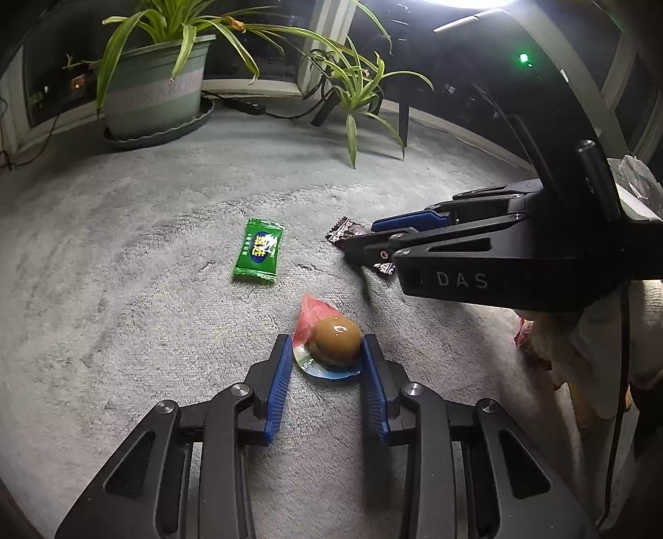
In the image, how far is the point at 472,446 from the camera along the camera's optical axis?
2.23 inches

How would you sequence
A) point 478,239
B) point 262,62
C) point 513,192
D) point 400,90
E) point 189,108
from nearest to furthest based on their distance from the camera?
1. point 478,239
2. point 513,192
3. point 189,108
4. point 400,90
5. point 262,62

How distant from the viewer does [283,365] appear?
99mm

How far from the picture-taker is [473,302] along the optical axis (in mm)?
78

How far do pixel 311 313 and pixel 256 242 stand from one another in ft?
0.196

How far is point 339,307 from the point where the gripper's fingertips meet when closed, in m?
0.025

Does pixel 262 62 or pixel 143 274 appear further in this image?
pixel 262 62

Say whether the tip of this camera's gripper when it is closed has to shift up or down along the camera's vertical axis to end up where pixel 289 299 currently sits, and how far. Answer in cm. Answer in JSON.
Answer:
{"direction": "up", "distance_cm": 2.1}

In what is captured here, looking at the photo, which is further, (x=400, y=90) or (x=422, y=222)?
(x=400, y=90)

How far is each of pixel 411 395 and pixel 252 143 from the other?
0.852ft

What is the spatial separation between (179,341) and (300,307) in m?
0.070

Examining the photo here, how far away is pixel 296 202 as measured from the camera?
19.2cm

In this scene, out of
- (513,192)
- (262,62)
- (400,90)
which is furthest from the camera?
(262,62)

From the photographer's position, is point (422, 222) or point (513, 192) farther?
point (422, 222)

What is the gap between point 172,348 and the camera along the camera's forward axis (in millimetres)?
110

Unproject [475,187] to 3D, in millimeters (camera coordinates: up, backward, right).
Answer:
(127, -310, 215)

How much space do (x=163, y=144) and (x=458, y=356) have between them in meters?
0.334

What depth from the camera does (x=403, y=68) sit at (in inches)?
13.66

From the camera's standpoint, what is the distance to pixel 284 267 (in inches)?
6.12

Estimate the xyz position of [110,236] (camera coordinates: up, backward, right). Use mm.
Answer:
(29, -134, -159)

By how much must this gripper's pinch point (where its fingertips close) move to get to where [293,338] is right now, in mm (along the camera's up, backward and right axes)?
(2, 2, -17)

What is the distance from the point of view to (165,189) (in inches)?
6.72

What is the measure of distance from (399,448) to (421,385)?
60 mm

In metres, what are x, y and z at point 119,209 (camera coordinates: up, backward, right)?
(0.053, -0.148, -0.167)

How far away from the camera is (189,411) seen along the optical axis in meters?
0.066

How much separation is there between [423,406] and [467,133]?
615 mm

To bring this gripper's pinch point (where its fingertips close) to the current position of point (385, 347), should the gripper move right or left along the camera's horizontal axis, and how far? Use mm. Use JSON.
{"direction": "right", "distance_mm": 34}
